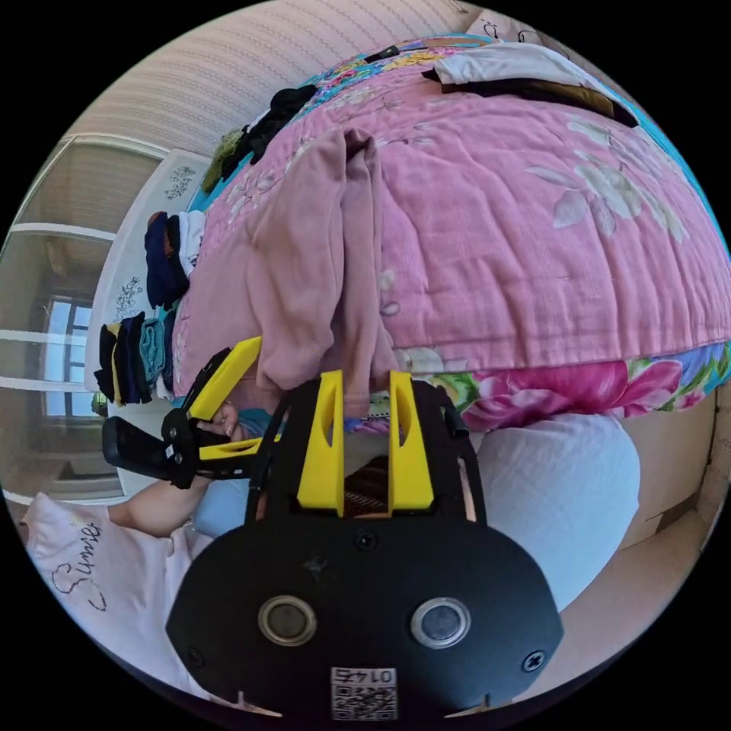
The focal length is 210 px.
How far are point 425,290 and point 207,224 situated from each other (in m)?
0.797

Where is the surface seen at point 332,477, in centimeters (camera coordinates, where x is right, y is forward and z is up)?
(-1.1, 6.5, -3.4)

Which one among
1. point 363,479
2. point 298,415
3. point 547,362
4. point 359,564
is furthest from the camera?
point 363,479

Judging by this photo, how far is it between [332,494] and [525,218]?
0.640ft

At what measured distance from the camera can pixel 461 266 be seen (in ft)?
0.424

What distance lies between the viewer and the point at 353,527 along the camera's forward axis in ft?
0.155

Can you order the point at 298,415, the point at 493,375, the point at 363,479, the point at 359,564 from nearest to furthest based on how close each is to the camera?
the point at 359,564, the point at 298,415, the point at 493,375, the point at 363,479

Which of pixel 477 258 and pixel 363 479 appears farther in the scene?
pixel 363 479

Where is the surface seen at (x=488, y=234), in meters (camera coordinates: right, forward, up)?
(0.085, 0.117, 0.097)

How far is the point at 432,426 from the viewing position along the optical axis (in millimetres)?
82

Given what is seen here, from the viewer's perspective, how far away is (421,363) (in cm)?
15.9

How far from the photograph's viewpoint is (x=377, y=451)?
2.379 ft

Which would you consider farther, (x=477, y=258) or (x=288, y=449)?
(x=477, y=258)

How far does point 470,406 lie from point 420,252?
0.418 ft

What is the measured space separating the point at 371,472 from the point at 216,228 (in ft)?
2.617

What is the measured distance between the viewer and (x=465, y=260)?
0.127 m

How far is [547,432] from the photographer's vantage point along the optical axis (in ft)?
0.452

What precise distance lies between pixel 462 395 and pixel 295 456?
133mm

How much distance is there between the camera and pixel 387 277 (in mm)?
156

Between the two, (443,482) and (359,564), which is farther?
(443,482)

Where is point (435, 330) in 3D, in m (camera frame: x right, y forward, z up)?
(0.048, 0.144, 0.030)

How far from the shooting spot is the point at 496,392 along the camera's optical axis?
0.466ft

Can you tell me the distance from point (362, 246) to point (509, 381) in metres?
0.143
